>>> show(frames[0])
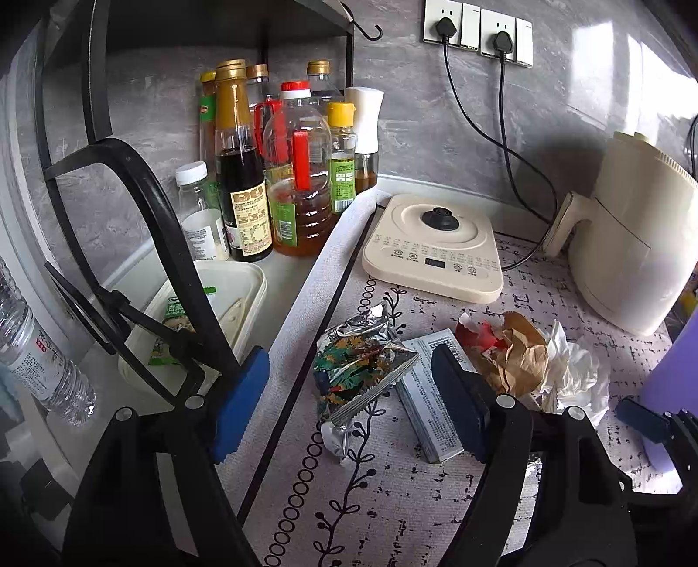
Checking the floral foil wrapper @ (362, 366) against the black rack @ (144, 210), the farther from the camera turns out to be the floral foil wrapper.
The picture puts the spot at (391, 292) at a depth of 0.301 m.
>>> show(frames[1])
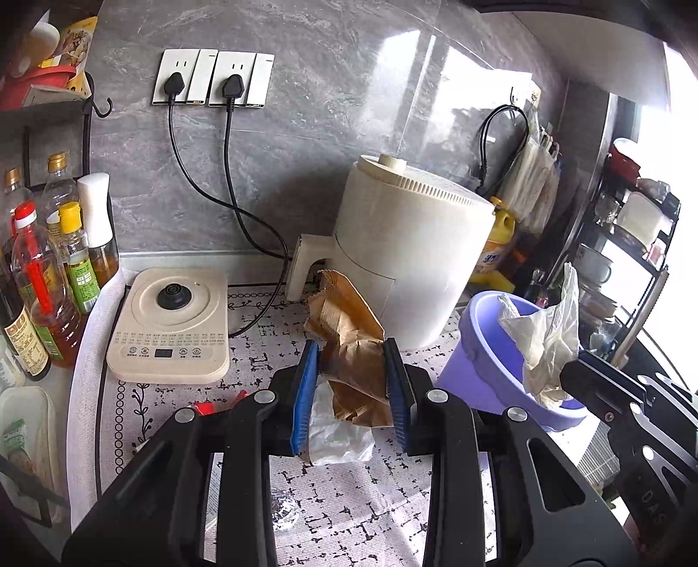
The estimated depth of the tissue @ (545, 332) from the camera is 0.109 m.
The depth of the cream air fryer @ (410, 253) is 0.309 m.
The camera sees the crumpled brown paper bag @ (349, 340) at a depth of 0.123 m.
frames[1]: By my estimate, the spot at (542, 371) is 0.103 m from the camera.
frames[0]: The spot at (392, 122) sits 0.391 m from the camera.
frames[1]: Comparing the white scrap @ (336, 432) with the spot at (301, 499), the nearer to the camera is the spot at (301, 499).
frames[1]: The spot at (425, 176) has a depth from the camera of 0.357 m.
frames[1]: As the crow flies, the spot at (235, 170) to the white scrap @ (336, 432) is 0.398 m.
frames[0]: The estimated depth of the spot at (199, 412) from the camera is 0.065 m.
